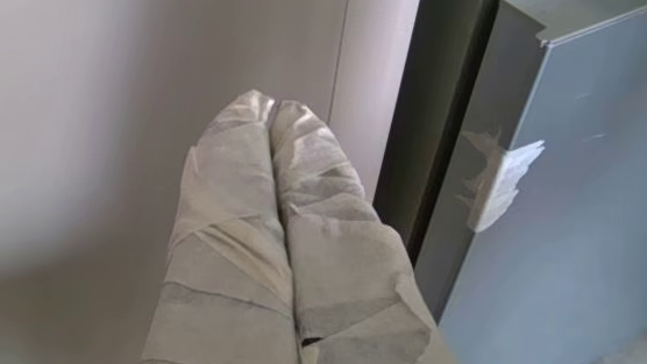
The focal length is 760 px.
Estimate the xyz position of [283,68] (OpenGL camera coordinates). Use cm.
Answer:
(-3.0, 7.9, -52.7)

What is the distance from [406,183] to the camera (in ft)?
2.396

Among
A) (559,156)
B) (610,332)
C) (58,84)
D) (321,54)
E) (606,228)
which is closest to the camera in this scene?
(58,84)

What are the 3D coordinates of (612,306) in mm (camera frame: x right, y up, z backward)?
(382, -168, -1113)

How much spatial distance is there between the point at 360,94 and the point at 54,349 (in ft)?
1.056

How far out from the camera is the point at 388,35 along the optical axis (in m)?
0.573

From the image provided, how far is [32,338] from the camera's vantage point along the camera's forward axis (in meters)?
0.578

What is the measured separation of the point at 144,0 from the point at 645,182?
59.3cm

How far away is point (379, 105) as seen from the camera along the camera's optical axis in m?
0.630

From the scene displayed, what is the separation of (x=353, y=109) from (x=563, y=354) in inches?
27.23

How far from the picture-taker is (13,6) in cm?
37.2

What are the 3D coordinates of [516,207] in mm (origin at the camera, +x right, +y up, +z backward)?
(159, -21, -688)

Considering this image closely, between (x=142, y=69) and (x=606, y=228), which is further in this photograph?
(x=606, y=228)

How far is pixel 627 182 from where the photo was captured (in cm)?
79.7

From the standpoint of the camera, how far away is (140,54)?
0.444 metres

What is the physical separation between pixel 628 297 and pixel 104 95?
898 millimetres

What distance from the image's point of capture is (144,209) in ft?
1.790

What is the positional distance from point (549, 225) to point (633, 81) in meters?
0.167

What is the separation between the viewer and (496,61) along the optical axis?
1.919 feet

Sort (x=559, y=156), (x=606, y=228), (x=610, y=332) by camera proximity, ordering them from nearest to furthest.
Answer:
(x=559, y=156), (x=606, y=228), (x=610, y=332)

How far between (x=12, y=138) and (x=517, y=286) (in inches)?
22.38

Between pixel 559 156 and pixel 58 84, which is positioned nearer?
pixel 58 84
